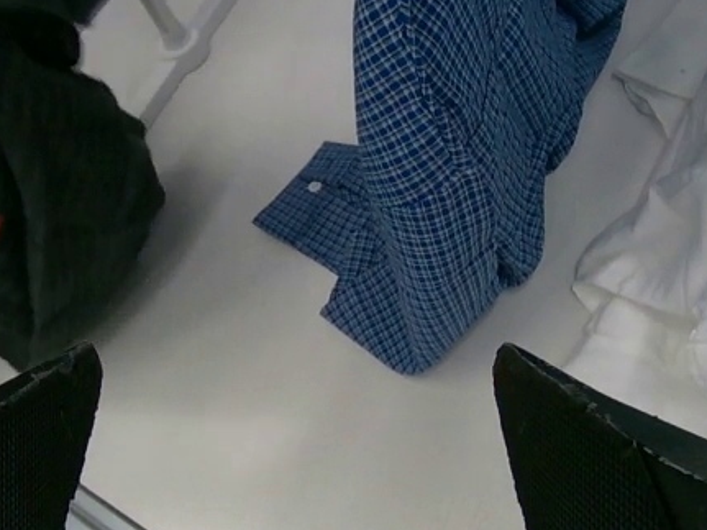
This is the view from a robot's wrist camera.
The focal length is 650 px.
**Question:** By what amount is pixel column 502, row 196 deeper than pixel column 702, row 489, in cm?
**Answer:** 31.5 cm.

**Question:** By what amount is pixel column 309, row 519 deeper than pixel column 696, row 227, in cm?
**Answer:** 9.3 cm.

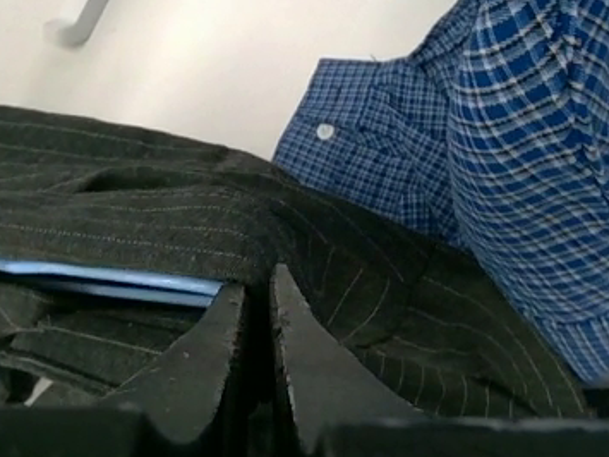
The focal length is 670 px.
**Question:** By what amount is pixel column 409, row 76 deeper than pixel column 179, row 256, in cm?
**Answer:** 28.1 cm.

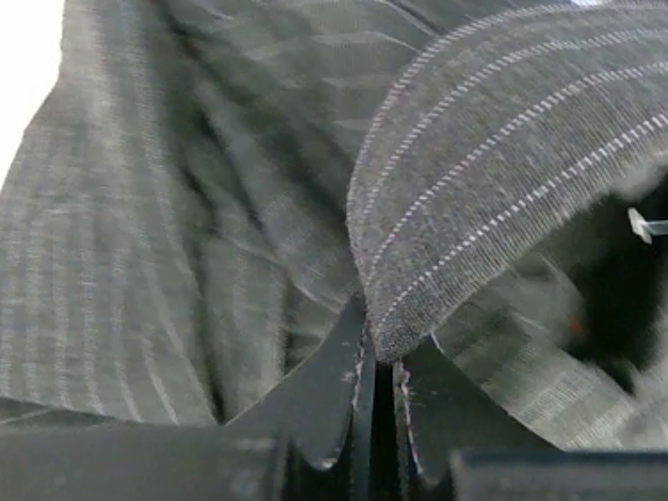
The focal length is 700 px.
**Question:** By what amount is pixel column 11, row 13 deeper than pixel column 286, row 205, in cm?
**Answer:** 5.3 cm.

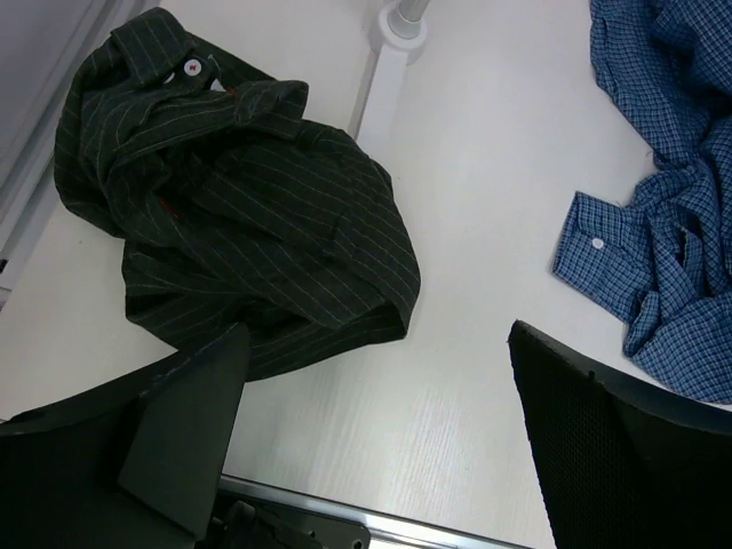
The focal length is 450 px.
**Question:** By what amount is pixel column 60, row 265 deeper than pixel column 140, row 80, in cm?
**Answer:** 6.3 cm.

